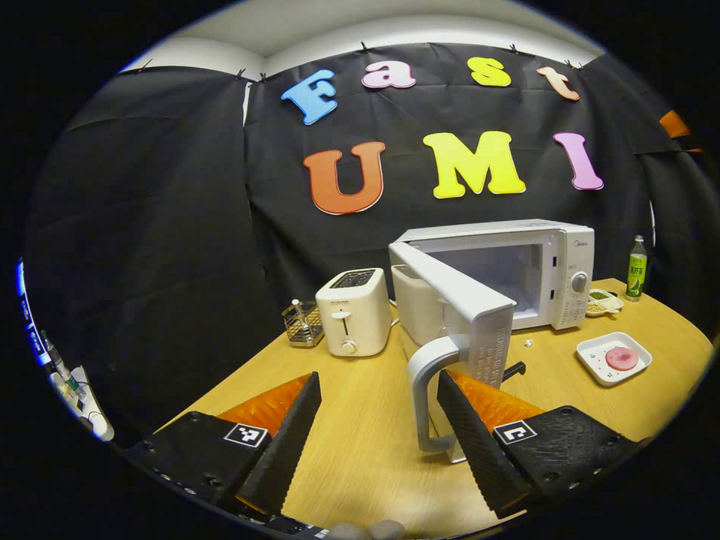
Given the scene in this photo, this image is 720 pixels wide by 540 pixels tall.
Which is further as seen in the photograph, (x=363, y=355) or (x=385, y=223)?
(x=385, y=223)

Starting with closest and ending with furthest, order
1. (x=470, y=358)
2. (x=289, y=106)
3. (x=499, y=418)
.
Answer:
(x=499, y=418), (x=470, y=358), (x=289, y=106)

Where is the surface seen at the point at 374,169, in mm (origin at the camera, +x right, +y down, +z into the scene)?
(43, -393, 762)

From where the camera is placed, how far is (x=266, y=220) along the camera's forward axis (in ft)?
2.825

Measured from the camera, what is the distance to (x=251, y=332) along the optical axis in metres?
0.822

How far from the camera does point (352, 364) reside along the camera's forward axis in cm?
43.5

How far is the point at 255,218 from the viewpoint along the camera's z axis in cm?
85.5

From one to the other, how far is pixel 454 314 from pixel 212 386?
934 mm

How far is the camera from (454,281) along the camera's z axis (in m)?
0.168

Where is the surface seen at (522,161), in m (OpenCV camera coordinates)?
(0.560, -0.445, 0.623)

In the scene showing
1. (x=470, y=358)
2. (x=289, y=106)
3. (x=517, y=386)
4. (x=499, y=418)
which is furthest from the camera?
(x=289, y=106)

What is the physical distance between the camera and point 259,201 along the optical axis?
0.854 meters

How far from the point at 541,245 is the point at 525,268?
11.0cm

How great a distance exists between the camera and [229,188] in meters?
0.754

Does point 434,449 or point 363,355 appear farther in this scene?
point 363,355

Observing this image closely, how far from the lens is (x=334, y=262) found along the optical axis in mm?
851

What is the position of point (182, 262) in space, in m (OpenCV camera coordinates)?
(-0.592, -0.032, 0.637)

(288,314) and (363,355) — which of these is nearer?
(363,355)

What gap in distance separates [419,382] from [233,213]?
877 millimetres

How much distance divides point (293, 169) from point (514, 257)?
0.807 m

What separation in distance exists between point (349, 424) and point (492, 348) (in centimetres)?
26.6

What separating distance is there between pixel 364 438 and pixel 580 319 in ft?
1.565

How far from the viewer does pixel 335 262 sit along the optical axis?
85.0cm
